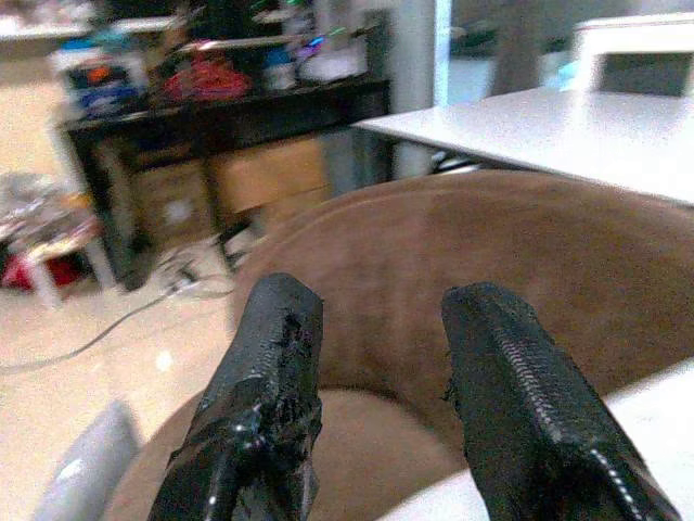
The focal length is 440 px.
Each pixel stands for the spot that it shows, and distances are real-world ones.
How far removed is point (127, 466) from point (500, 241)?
2.102 ft

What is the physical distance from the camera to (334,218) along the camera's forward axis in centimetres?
67.8

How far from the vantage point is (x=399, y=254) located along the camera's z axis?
0.634m

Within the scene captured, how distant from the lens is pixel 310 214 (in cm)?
70.3

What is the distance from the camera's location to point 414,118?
3.214ft

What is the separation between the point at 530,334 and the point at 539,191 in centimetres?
53.3

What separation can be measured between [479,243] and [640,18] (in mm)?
829

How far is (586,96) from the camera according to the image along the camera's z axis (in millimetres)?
1076

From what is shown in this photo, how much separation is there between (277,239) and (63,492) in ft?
1.472

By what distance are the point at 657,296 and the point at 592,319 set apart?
0.200ft

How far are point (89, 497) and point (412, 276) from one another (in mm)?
535

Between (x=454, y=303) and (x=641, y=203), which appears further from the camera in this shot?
(x=641, y=203)

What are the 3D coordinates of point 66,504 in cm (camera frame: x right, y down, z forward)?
(-36.8, 32.5, 57.2)

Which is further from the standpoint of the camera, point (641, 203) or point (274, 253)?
point (274, 253)

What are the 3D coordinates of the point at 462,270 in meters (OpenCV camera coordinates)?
(0.150, 0.019, 0.573)

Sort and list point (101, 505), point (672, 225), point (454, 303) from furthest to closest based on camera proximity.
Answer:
1. point (101, 505)
2. point (672, 225)
3. point (454, 303)

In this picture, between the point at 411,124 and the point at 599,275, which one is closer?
the point at 599,275

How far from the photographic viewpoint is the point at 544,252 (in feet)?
1.651

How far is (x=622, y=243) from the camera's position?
0.449 metres

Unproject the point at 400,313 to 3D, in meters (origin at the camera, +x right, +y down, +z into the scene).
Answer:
(0.077, 0.083, 0.635)

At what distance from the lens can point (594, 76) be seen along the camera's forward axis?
3.597 ft

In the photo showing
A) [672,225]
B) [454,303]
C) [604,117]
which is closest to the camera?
[454,303]

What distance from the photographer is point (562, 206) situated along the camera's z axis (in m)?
0.516
